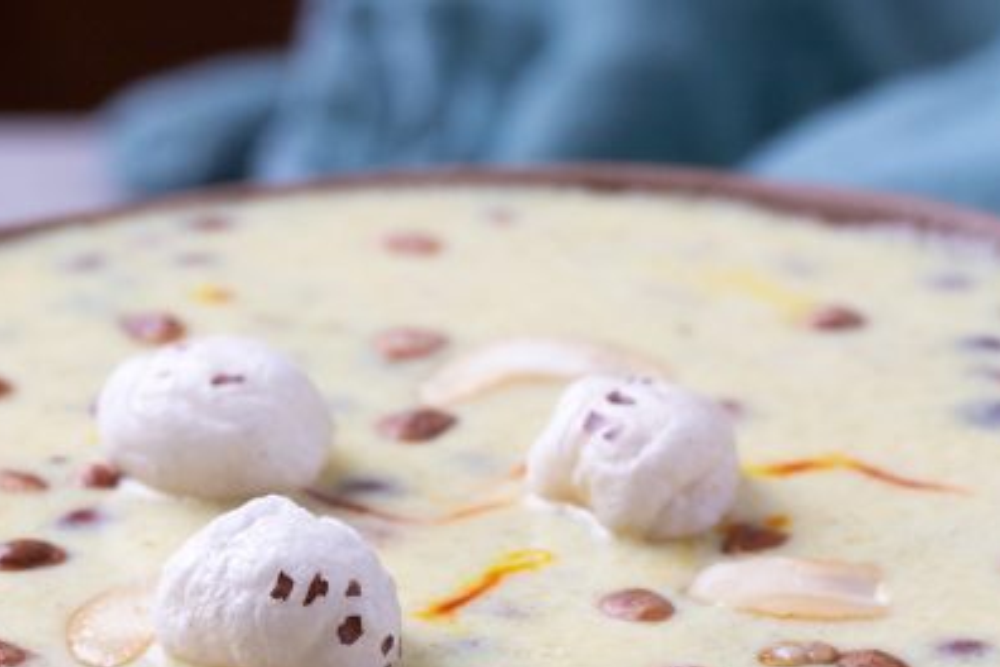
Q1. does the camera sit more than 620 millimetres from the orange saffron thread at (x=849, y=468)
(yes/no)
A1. No

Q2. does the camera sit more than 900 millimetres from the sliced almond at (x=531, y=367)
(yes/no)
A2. No

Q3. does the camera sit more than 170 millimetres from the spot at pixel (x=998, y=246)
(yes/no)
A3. Yes

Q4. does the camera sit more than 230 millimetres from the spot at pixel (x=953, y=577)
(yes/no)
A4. Yes

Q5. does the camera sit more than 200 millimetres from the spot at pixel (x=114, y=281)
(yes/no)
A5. Yes

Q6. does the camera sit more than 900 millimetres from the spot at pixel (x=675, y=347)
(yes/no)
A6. No

